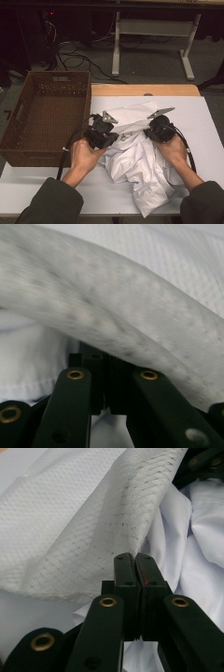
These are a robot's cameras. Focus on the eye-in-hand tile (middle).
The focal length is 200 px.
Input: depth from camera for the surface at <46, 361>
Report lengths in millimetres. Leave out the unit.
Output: 124
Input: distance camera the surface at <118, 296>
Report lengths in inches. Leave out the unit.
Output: 4.8
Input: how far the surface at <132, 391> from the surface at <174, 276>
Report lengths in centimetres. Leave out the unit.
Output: 15.5
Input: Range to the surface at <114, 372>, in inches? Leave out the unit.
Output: 3.2
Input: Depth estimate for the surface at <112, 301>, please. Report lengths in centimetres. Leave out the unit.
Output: 11.9
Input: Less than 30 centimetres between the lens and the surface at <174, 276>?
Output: yes
